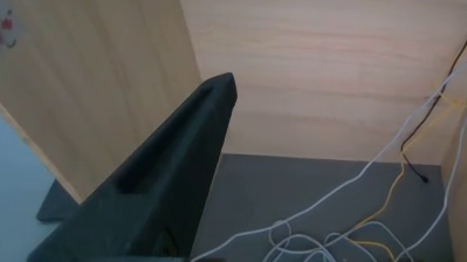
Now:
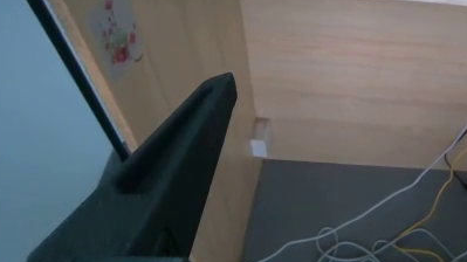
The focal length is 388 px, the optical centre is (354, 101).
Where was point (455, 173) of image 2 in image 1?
[412, 166]
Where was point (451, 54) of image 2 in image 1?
[392, 46]
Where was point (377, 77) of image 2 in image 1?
[322, 70]
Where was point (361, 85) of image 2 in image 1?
[307, 78]
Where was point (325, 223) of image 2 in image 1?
[279, 216]
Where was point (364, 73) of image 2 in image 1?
[309, 65]
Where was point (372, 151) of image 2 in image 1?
[328, 145]
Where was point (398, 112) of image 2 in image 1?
[348, 105]
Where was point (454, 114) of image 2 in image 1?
[404, 106]
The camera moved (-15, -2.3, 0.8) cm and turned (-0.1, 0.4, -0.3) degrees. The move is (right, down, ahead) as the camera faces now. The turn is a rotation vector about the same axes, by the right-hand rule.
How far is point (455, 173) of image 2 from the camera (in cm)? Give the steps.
Match in image 1: (412, 166)
Lens distortion: small
With the camera's turn undone = (412, 166) rotated by (0.1, -0.4, 0.3) degrees = (409, 166)
Parallax in x = 409 - 455 = -46 px
Pixels from centre = 409 - 354 = 55 px
Depth = (focal length × move right - pixels from centre × move ahead) / parallax = (388 × (-15) - 55 × 0.8) / (-46) = (-5820 - 44) / (-46) = -5864 / (-46) = 127.5 cm
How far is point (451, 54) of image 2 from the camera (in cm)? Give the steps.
Match in image 1: (392, 46)
Lens distortion: small
With the camera's turn undone = (392, 46) rotated by (0.1, -0.4, 0.3) degrees = (390, 46)
Parallax in x = 390 - 451 = -61 px
Pixels from centre = 390 - 354 = 36 px
Depth = (focal length × move right - pixels from centre × move ahead) / parallax = (388 × (-15) - 36 × 0.8) / (-61) = (-5820 - 28.8) / (-61) = -5848.8 / (-61) = 95.9 cm
